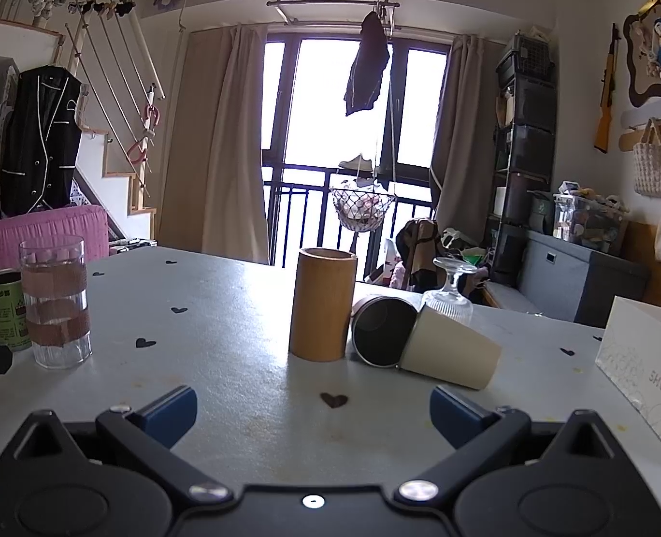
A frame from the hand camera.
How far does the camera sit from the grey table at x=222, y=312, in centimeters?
About 50.4 centimeters.
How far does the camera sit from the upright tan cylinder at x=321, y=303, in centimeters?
About 39.2 centimeters.
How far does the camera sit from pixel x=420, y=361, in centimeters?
About 37.1 centimeters.
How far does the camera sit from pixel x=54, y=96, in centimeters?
About 113.2 centimeters.
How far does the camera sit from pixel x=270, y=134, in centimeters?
About 277.6 centimeters.
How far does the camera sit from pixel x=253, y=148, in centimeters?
About 268.3 centimeters.
